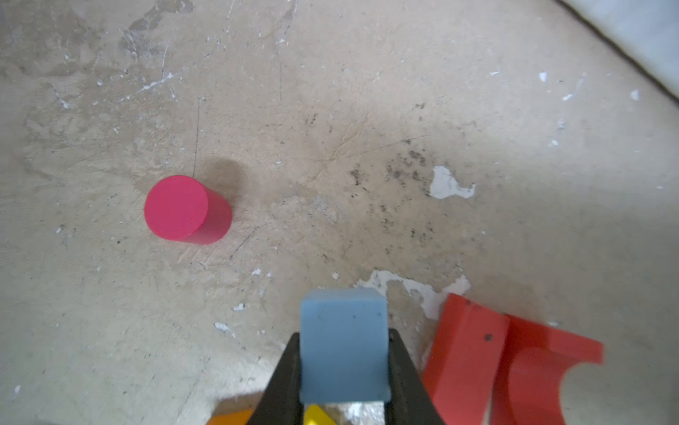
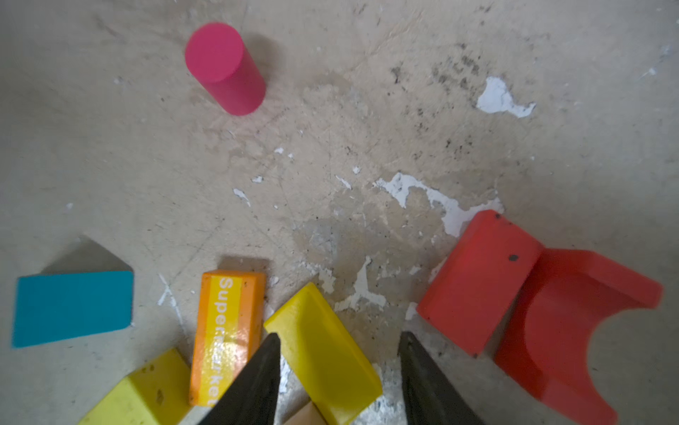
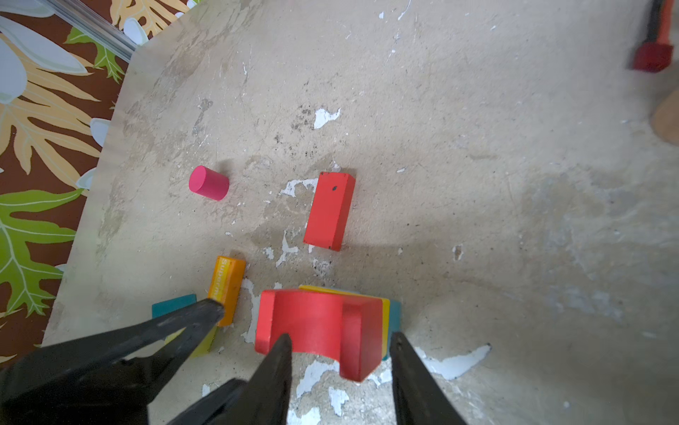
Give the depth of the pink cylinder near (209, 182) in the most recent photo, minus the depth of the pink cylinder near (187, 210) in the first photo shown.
0.151 m
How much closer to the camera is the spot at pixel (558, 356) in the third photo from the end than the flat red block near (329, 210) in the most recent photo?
0.075 m
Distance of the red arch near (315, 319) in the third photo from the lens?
0.124 m
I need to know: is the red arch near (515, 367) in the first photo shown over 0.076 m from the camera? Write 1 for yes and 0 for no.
1
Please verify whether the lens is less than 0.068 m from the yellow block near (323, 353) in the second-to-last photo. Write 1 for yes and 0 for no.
0
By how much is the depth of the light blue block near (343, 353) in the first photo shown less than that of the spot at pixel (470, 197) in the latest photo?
0.083 m
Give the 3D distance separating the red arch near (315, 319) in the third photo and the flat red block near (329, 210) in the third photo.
0.088 m
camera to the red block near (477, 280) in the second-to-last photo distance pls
0.112 m
